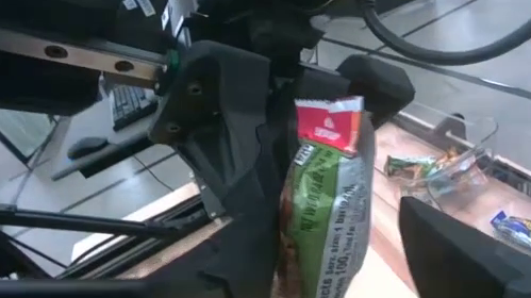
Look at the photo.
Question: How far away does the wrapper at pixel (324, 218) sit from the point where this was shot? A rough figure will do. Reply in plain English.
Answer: The wrapper at pixel (324, 218) sits about 9 centimetres away.

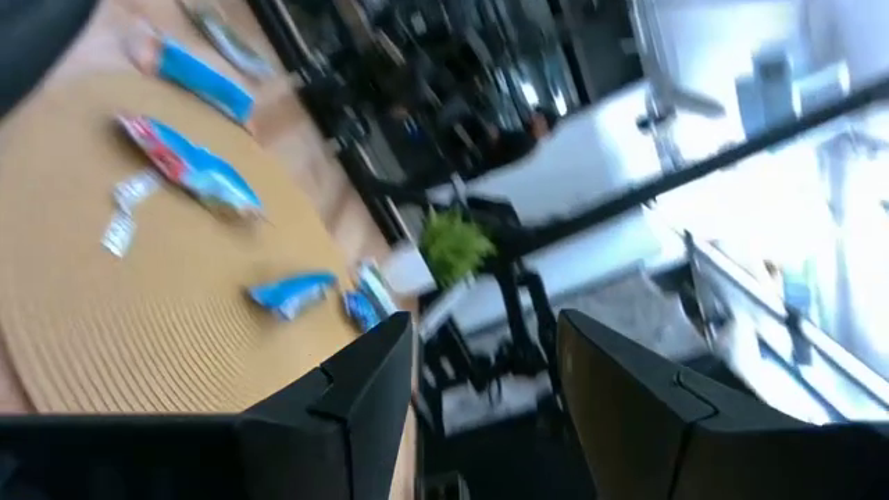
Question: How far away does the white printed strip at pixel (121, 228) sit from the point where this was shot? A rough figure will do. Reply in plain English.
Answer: The white printed strip at pixel (121, 228) sits about 25 centimetres away.

